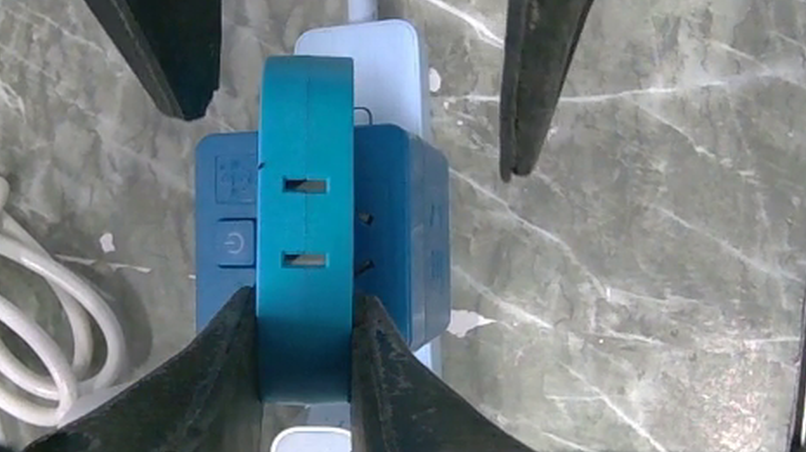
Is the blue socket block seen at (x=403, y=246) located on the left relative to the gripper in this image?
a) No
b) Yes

a

